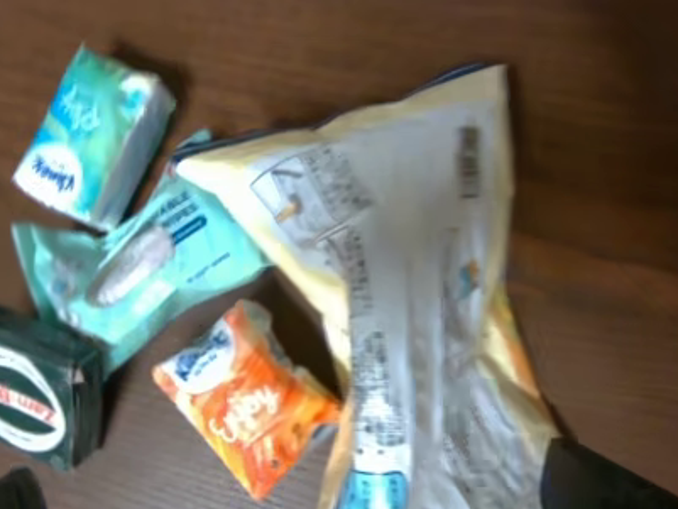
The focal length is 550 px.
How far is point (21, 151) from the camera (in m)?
0.291
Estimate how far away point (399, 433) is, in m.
0.166
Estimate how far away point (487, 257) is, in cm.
21.0
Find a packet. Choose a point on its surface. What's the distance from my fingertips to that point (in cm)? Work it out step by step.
Where the fingertips would meet: pixel (274, 503), depth ≈ 9.5 cm
Packet: pixel (252, 399), depth ≈ 21.5 cm
Ahead = object depth - fingertip depth = 21.5 - 9.5 = 12.0 cm
Right of the fingertips ≈ -0.9 cm
Down from the fingertips ≈ 0.3 cm
Total distance = sqrt(ahead^2 + right^2 + down^2) = sqrt(12.0^2 + (-0.9)^2 + 0.3^2) = 12.0 cm
